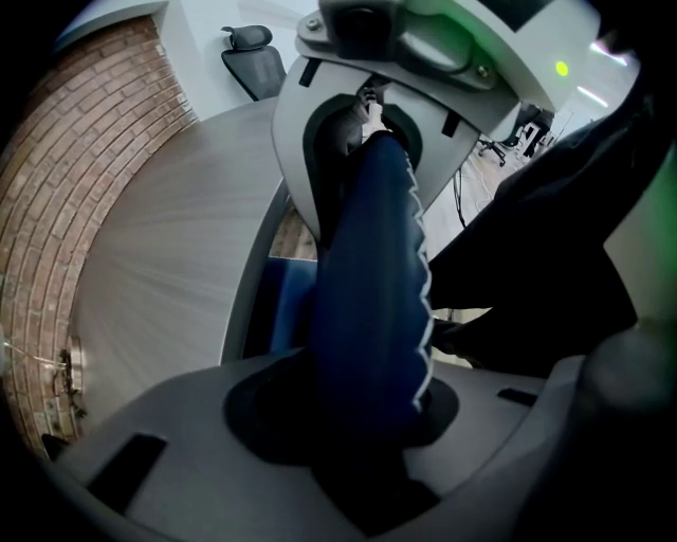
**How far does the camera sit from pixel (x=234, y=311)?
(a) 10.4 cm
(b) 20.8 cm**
(a) 10.4 cm

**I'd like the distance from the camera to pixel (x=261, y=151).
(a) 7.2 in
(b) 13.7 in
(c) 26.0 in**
(a) 7.2 in

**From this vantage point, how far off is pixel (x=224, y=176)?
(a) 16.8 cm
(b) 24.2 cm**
(a) 16.8 cm

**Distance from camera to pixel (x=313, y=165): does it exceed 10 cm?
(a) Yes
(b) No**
(b) No

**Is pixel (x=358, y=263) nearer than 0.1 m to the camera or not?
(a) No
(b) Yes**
(b) Yes

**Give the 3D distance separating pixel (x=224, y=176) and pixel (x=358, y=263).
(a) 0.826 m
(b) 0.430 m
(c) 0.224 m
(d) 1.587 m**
(c) 0.224 m

